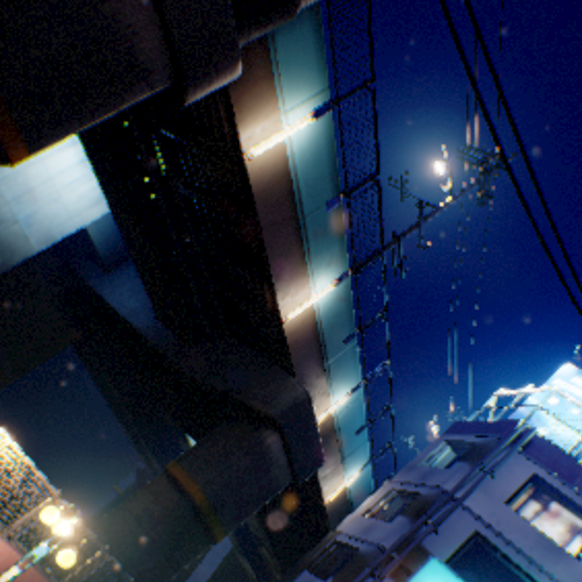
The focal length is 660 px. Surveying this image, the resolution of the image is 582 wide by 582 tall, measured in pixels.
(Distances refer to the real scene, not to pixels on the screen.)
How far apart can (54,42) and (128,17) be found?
49.9 inches

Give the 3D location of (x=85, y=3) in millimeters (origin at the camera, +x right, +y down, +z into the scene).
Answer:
(-2995, -4120, 10539)

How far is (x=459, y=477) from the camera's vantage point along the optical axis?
866 inches

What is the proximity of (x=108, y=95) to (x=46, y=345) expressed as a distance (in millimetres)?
17918

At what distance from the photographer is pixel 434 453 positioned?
25322 millimetres

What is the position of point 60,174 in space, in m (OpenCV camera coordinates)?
(-7.25, -3.49, 21.95)

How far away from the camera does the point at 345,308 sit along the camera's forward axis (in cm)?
1985

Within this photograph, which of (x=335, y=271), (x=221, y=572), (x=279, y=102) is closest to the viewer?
(x=279, y=102)

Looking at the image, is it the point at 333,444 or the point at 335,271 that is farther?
the point at 333,444

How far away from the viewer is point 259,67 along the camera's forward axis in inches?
552

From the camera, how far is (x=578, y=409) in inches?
978

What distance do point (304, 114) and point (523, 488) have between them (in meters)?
14.8

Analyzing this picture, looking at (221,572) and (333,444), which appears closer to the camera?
(333,444)

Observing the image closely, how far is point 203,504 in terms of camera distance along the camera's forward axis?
60.3 feet

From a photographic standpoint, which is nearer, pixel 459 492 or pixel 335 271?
pixel 335 271

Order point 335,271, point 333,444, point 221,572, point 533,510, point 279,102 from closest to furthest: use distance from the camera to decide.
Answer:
point 279,102
point 335,271
point 533,510
point 333,444
point 221,572

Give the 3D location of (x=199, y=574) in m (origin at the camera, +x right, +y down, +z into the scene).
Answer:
(-7.10, 22.29, 49.04)

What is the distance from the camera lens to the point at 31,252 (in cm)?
2241

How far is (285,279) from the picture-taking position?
1750 centimetres

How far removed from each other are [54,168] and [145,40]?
37.7 feet

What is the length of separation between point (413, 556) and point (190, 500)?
7573 millimetres

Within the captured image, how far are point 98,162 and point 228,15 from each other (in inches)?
287

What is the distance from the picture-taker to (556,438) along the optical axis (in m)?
24.0
